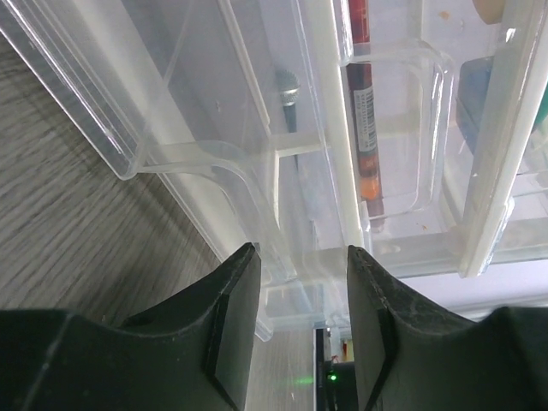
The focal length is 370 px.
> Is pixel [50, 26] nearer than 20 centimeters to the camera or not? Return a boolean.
true
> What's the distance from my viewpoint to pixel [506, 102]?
~11.3 centimeters
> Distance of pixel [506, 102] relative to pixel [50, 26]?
~13.1 centimeters
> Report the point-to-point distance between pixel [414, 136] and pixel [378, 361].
~10.8 centimeters
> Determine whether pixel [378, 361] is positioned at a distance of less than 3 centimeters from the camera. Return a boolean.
false
